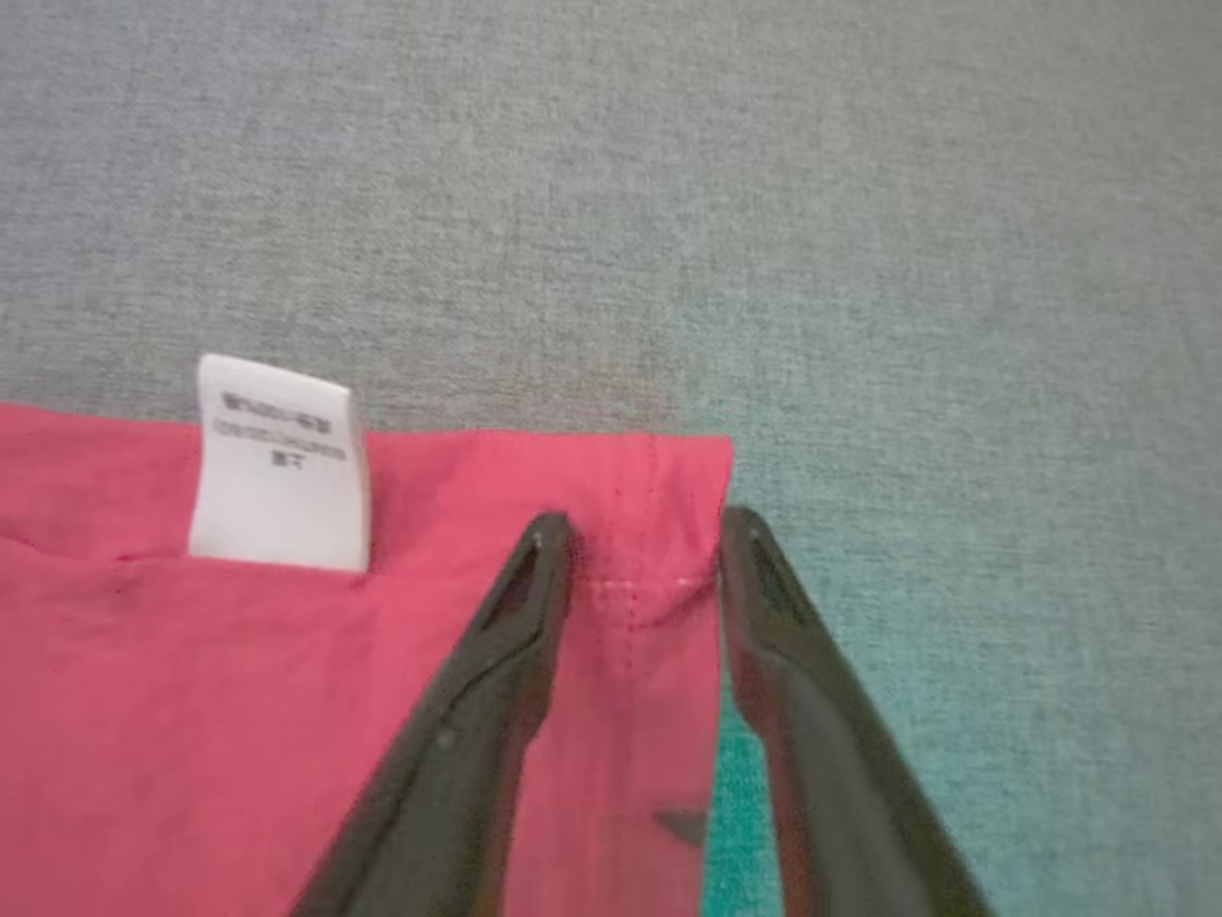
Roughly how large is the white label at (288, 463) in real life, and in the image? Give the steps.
Physical size: about 2.6 cm
Edges: (201, 459), (366, 467)
Size in the image = sqrt((366 - 201)^2 + (467 - 459)^2) = 165 px
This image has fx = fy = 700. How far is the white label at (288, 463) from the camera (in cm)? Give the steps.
Distance = focal length * physical size / size in the image = 700 * 2.6 / 165 = 11.0 cm
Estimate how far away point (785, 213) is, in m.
0.160
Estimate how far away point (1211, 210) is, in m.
0.176
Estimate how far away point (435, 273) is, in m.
0.146
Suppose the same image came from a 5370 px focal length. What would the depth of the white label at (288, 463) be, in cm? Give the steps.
Distance = focal length * physical size / size in the image = 5370 * 2.6 / 165 = 84.6 cm
